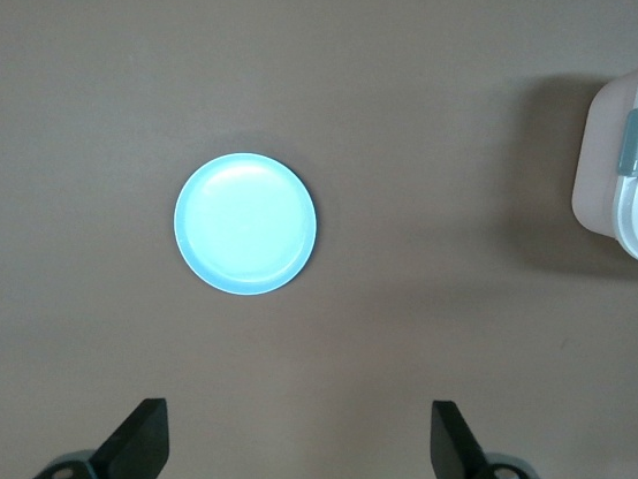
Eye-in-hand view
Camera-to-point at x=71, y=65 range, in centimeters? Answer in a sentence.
The point at x=71, y=65 lies at roughly 57.9 centimeters from the camera.
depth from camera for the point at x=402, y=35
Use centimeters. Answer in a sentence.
The range from the camera to the point at x=402, y=35 is 56.5 centimeters.
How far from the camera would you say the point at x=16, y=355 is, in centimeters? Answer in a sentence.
The camera sees the point at x=16, y=355 at a depth of 63.5 centimeters.
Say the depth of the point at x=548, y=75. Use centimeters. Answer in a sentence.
The point at x=548, y=75 lies at roughly 56.8 centimeters from the camera.
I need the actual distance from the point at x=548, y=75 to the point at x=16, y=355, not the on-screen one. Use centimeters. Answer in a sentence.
Between the point at x=548, y=75 and the point at x=16, y=355, the distance is 81.9 centimeters.
